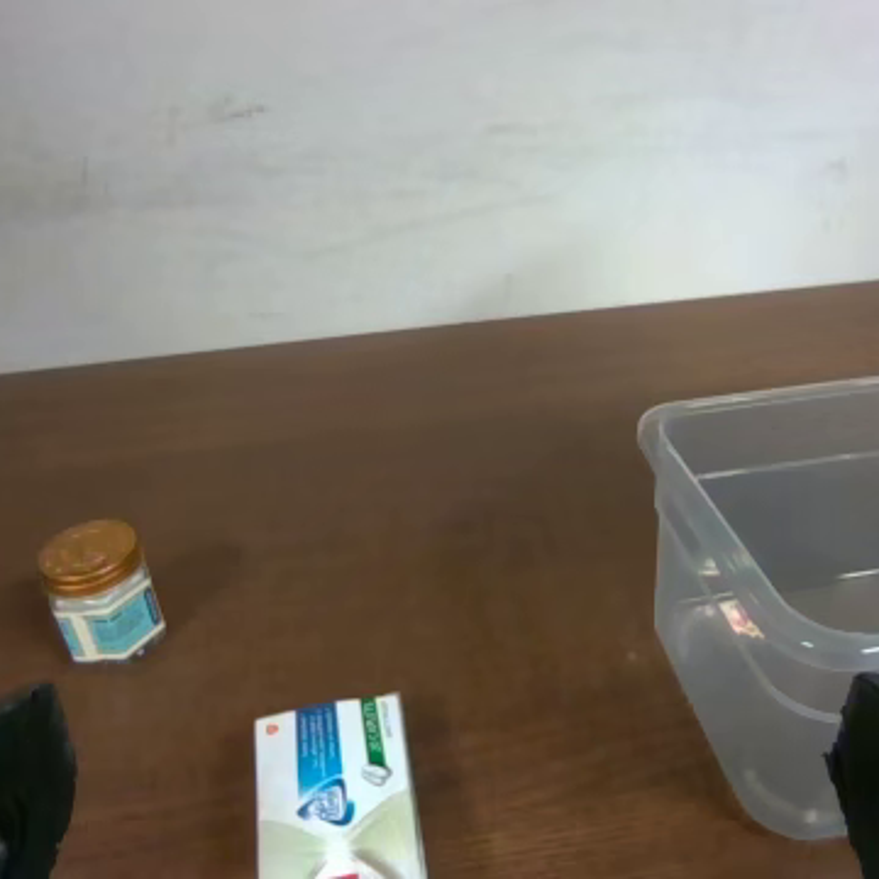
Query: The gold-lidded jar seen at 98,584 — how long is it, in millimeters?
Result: 57 mm
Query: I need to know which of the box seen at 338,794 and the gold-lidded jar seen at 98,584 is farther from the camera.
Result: The gold-lidded jar
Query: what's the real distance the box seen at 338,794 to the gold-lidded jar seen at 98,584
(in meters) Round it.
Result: 0.13 m
